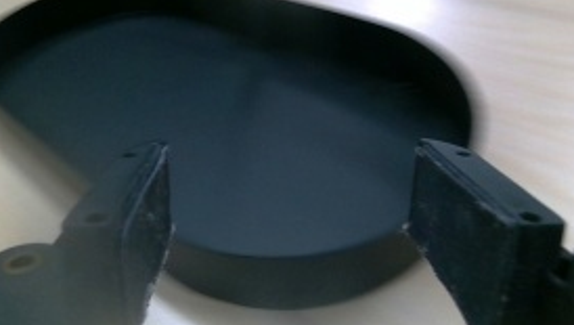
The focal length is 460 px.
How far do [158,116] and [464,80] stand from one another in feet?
0.480

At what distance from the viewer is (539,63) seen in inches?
9.96

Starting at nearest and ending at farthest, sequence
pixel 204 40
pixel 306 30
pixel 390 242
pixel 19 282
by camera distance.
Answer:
pixel 19 282 < pixel 390 242 < pixel 306 30 < pixel 204 40

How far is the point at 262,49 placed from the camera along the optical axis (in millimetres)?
275

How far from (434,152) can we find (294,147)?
11.9cm

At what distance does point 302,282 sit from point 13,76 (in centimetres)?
24.2

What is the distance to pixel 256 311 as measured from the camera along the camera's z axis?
0.154 m

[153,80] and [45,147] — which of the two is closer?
[45,147]

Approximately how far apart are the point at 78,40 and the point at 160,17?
0.060 metres

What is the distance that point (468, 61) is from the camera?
0.850 feet

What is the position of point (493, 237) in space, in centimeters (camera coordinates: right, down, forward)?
(3.1, 1.1, 7.1)

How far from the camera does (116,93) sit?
252 millimetres

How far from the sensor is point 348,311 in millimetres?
152

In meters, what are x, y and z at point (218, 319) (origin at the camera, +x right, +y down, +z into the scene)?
(-0.023, 0.052, 0.152)

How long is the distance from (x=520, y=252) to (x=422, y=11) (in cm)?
27.3

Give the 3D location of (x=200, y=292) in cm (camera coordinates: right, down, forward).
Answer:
(-3.1, 4.5, 15.9)

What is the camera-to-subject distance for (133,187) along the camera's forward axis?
0.077 metres

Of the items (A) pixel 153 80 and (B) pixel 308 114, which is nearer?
(B) pixel 308 114

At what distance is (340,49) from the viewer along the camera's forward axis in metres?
0.249

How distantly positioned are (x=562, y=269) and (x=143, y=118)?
20.4 centimetres

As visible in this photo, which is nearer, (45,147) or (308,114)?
(45,147)

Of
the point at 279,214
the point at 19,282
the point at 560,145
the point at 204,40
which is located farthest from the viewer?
the point at 204,40

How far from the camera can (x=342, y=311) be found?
0.499ft
